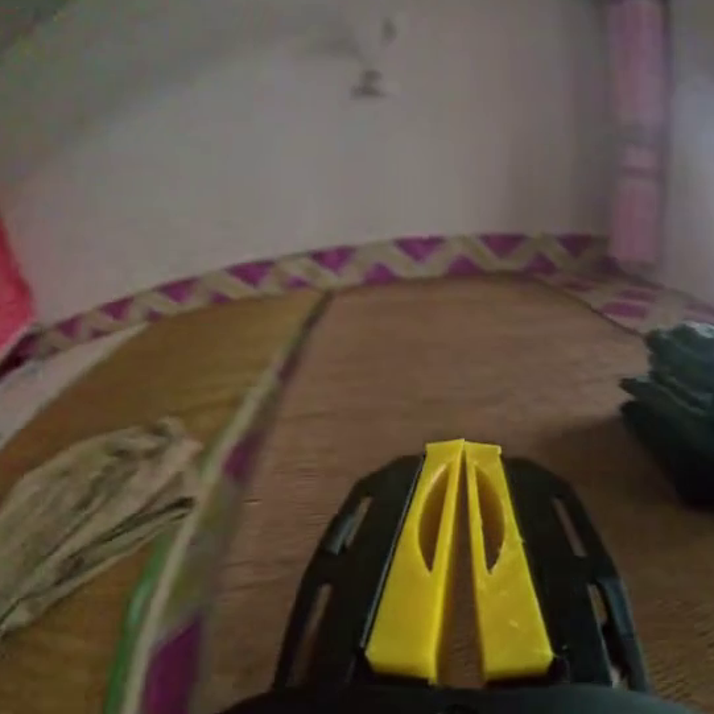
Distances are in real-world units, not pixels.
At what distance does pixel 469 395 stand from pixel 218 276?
63.53 inches

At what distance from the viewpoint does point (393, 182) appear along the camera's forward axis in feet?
5.68

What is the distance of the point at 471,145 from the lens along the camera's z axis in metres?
1.64

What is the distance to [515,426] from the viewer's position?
1.800ft

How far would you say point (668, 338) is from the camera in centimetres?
46.4

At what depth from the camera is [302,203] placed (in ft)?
5.85

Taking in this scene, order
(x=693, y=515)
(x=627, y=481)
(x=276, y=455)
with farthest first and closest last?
(x=276, y=455)
(x=627, y=481)
(x=693, y=515)

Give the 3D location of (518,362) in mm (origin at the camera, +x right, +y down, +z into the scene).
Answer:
(353, 3, 778)

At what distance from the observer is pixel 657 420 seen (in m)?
0.43

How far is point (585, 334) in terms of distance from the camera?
89.3 cm

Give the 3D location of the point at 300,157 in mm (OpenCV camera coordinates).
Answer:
(-313, -941, 1707)

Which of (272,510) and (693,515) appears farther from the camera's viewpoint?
(272,510)

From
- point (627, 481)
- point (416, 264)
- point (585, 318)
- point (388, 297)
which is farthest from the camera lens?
point (416, 264)

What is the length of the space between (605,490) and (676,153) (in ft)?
5.74

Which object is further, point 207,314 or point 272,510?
point 207,314

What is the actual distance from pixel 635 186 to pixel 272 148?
5.510 ft

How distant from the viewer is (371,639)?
57 mm

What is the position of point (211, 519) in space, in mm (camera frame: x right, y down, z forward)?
(-219, 214, 493)

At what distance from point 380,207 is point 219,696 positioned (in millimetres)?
1844

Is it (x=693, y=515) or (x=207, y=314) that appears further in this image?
(x=207, y=314)

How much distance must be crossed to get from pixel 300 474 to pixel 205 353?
2.544 feet

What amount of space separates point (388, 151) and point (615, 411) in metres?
1.60

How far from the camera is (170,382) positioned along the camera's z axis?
1004 millimetres
